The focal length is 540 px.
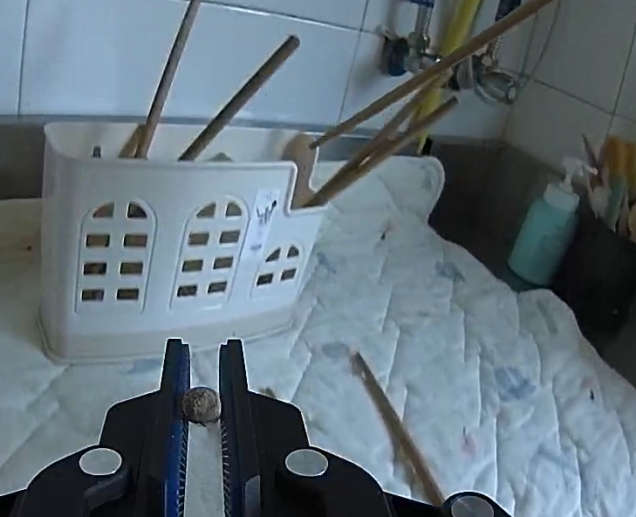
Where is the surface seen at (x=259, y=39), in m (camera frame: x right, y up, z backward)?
(-0.049, 0.201, -0.466)

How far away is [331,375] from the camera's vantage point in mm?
387

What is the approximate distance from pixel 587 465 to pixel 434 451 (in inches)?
5.46

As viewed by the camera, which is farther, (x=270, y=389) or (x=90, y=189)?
(x=270, y=389)

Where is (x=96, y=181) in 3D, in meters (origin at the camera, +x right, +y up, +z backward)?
(-0.116, 0.041, -0.265)

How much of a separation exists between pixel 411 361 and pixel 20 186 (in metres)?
0.345

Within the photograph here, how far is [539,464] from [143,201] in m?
0.326

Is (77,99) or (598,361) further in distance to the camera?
(598,361)

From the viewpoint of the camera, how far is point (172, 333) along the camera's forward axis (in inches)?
13.71

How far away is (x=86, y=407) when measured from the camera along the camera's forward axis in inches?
11.40

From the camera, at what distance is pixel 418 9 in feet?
1.703

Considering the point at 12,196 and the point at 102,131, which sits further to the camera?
the point at 12,196

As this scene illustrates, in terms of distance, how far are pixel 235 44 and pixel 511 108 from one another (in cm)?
47.2

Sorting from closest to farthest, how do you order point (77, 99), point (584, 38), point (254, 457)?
point (254, 457)
point (77, 99)
point (584, 38)

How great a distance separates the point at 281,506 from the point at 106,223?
24.2cm

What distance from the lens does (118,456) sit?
7.5cm

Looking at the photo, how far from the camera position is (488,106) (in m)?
0.711

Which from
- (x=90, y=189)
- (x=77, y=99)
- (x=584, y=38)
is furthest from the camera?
(x=584, y=38)

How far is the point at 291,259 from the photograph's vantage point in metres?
0.388

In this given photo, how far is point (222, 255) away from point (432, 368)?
0.660 ft

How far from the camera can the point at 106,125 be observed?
0.311 m

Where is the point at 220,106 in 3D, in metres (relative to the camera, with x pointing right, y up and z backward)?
(-0.088, 0.141, -0.480)

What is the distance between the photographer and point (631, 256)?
562 millimetres
